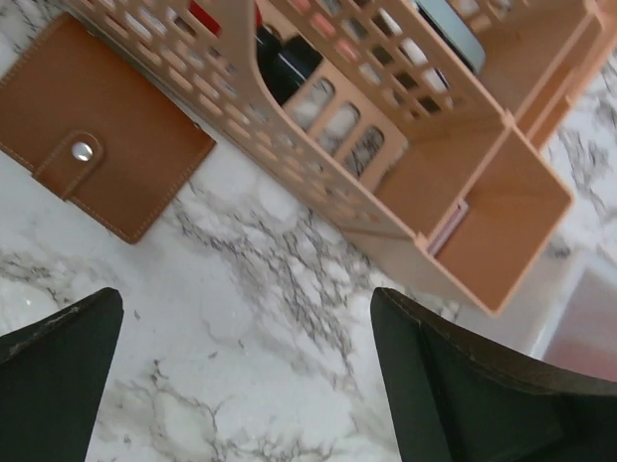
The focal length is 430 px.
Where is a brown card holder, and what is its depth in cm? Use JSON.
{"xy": [76, 114], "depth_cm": 22.5}
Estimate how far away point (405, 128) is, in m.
0.29
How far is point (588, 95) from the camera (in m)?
0.35
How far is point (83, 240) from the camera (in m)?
0.25
